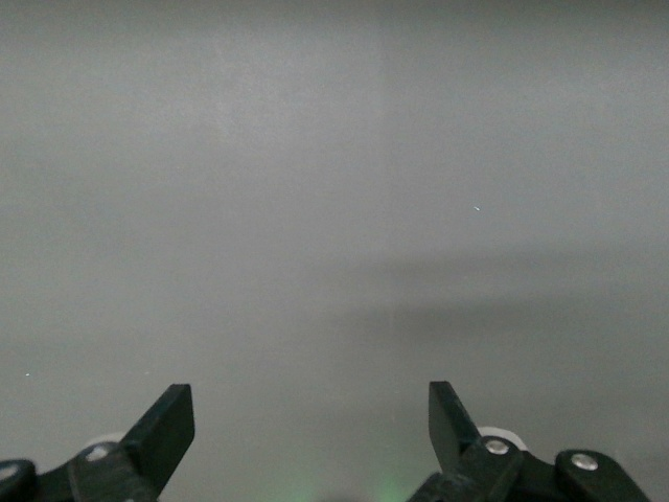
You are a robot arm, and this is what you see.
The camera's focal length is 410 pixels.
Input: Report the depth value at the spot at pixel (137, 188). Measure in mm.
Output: around 560 millimetres
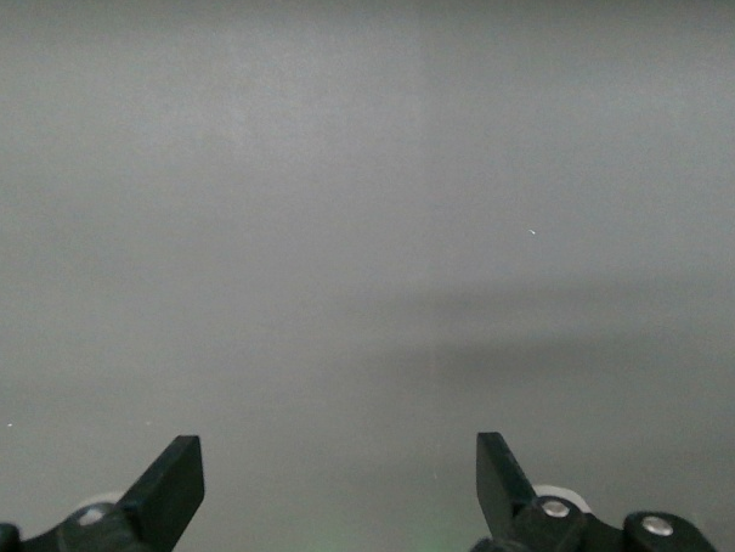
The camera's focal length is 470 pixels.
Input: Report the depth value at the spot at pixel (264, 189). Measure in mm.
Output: around 557 millimetres
